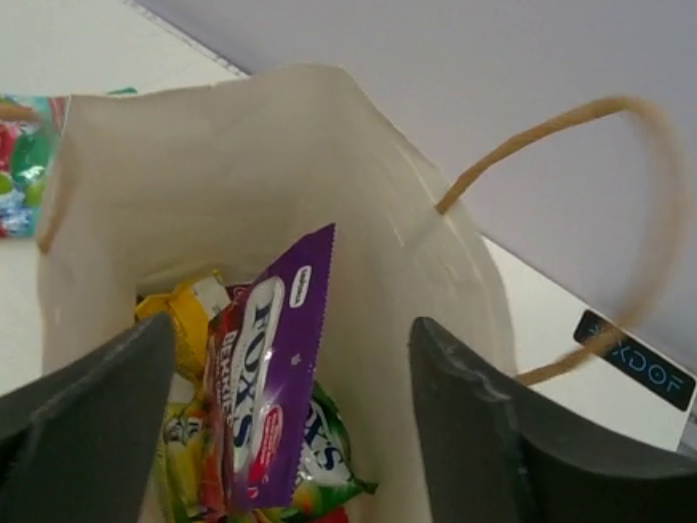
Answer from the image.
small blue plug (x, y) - can't see any small blue plug
